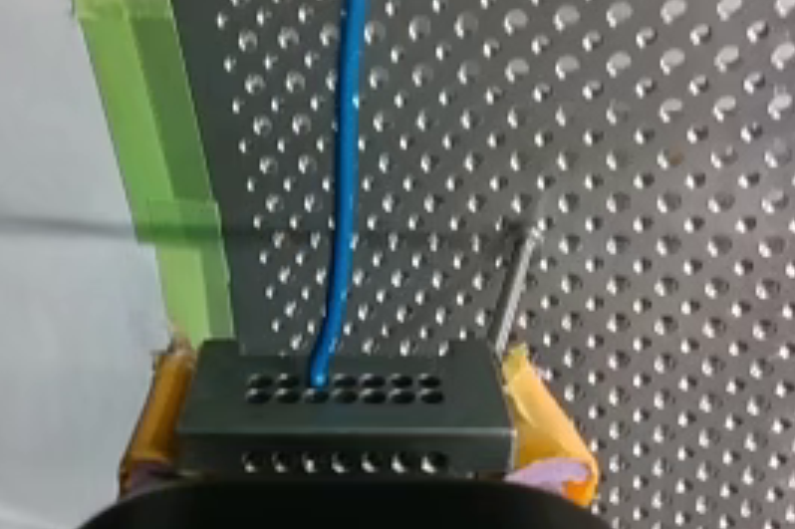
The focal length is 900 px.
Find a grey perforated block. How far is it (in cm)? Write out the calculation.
Position in the image: (348, 407)
Endpoints: (183, 407), (506, 407)
Apparent size = 506 - 183 = 323 px
True size ≈ 4.1 cm
Depth = focal length × true size / apparent size = 900 × 4.1 / 323 = 11.4 cm
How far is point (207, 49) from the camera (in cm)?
41.7
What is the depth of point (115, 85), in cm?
44.2
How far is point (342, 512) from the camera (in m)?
0.081
